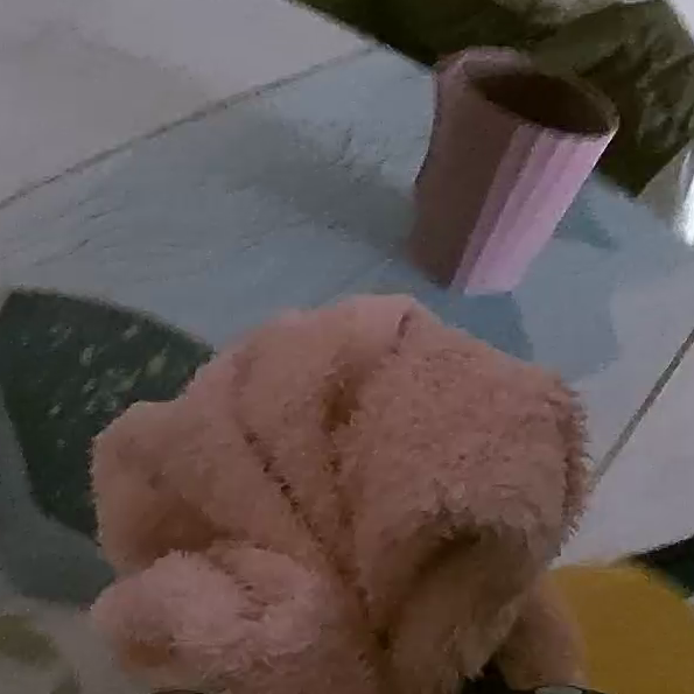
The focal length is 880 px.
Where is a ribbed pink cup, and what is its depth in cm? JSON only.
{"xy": [520, 137], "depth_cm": 34.5}
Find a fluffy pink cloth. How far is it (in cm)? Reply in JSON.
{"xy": [338, 520], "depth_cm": 12.4}
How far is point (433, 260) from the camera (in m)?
0.420
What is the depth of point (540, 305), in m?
0.436
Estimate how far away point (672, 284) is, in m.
0.487
